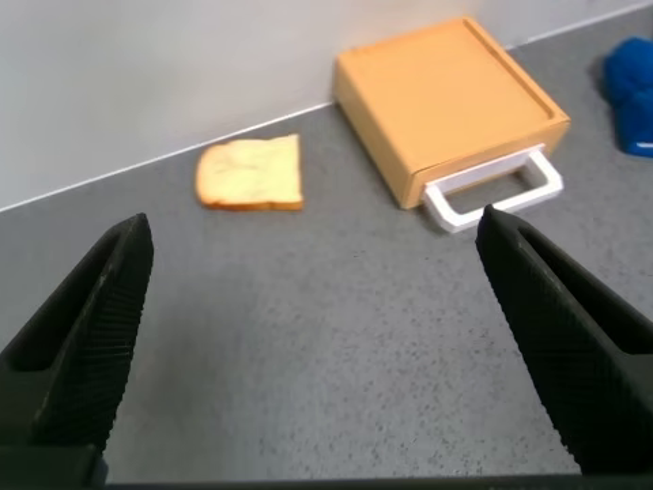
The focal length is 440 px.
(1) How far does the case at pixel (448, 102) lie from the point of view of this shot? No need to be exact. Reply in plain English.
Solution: The case at pixel (448, 102) sits about 0.51 m away.
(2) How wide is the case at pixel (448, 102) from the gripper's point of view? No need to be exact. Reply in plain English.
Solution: About 0.21 m across.
